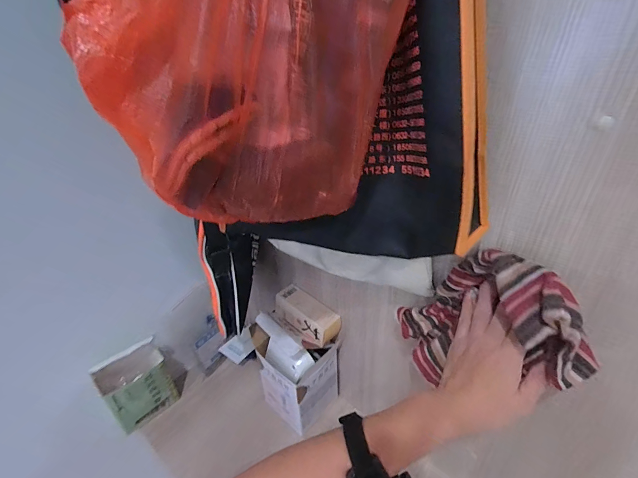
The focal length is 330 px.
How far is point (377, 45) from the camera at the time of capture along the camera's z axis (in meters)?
0.22

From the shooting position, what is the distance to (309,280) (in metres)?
0.63

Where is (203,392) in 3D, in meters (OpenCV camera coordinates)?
(-0.261, 0.345, 0.732)

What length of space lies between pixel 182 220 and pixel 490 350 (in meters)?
0.53

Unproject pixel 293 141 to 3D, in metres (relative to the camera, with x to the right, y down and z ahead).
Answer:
(-0.019, -0.072, 0.240)

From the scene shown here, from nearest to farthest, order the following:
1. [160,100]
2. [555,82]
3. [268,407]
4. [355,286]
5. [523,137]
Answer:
1. [160,100]
2. [555,82]
3. [523,137]
4. [355,286]
5. [268,407]

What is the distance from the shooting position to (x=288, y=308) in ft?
1.99

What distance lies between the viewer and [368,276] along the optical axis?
1.469 ft

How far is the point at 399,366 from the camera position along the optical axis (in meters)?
0.54

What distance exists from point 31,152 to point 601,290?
1.546 ft

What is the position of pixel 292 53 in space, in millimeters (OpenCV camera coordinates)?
(-18, -123, 216)

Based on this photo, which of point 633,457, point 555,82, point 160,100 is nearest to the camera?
point 160,100

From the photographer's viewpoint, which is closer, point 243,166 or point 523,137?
point 243,166

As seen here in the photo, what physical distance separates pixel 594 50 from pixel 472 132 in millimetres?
110

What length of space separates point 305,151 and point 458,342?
0.28m

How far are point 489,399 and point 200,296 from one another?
62.1 cm

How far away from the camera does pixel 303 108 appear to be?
234 millimetres

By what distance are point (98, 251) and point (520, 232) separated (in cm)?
57.4

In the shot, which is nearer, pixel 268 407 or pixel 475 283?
pixel 475 283

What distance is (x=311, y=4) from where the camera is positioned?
0.21 metres

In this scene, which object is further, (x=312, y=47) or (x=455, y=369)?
(x=455, y=369)

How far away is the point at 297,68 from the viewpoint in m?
0.22

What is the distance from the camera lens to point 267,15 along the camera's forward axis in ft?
0.67
